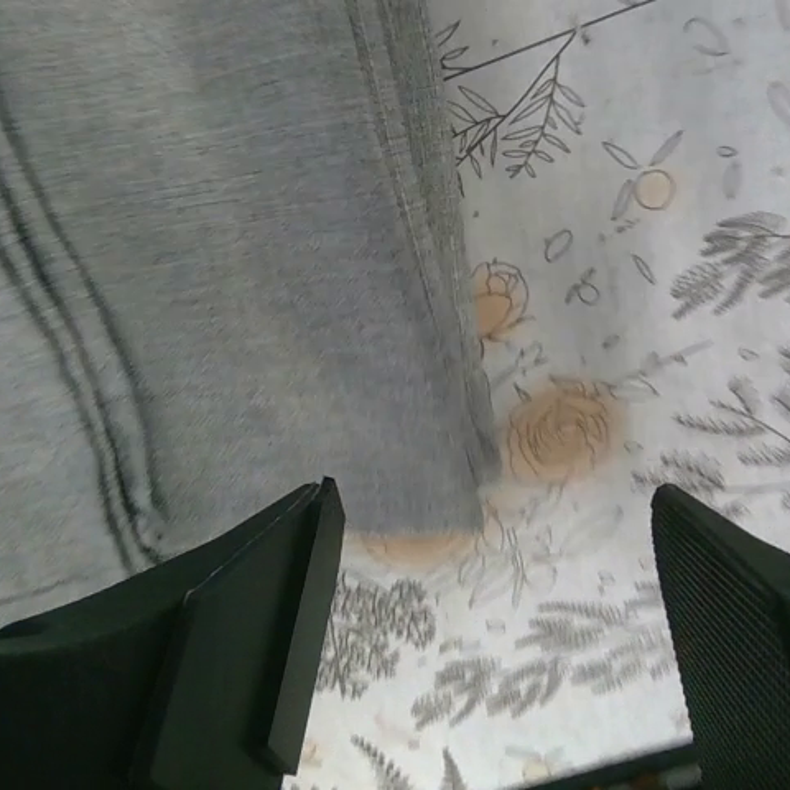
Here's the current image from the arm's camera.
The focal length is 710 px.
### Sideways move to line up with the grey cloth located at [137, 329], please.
left by 3.3 inches

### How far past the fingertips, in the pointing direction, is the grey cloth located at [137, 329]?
1.5 inches

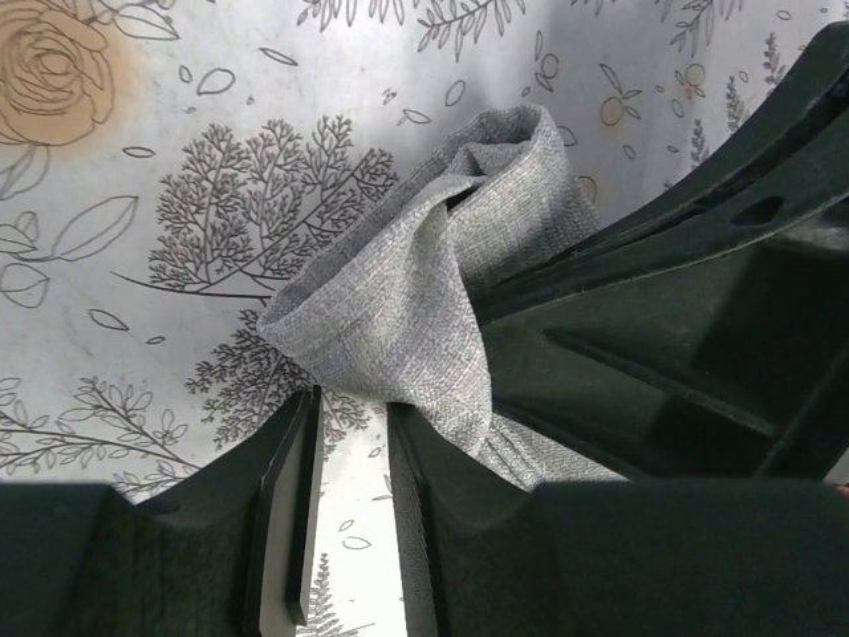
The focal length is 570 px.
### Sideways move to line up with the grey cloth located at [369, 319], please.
right by 0.2 inches

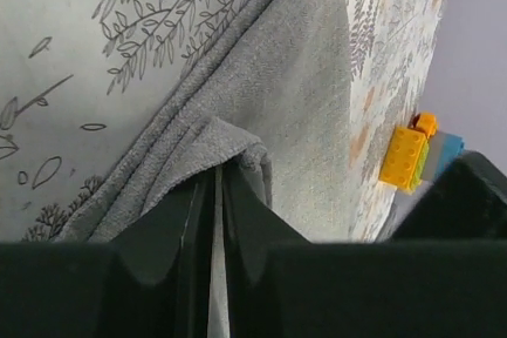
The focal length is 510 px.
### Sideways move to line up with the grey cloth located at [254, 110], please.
right by 0.6 inches

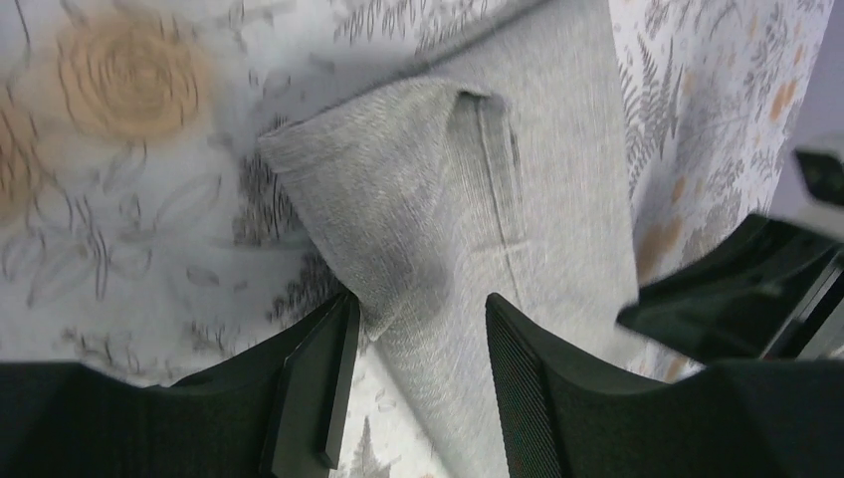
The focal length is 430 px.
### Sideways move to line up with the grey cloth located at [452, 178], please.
right by 0.5 inches

